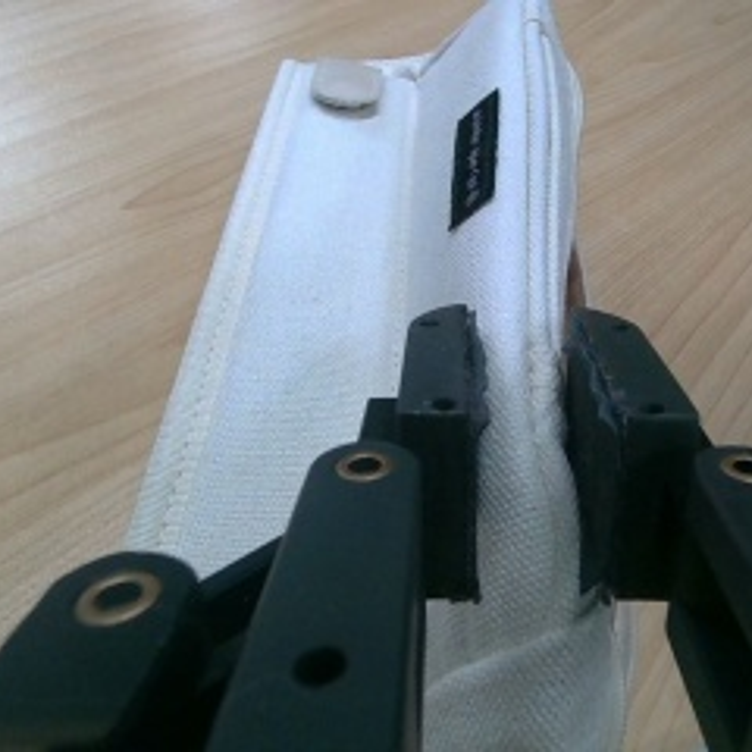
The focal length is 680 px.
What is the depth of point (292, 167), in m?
0.230
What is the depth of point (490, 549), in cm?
9.8
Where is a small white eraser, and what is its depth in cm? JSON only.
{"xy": [349, 83], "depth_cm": 25.0}
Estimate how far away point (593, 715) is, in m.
0.096
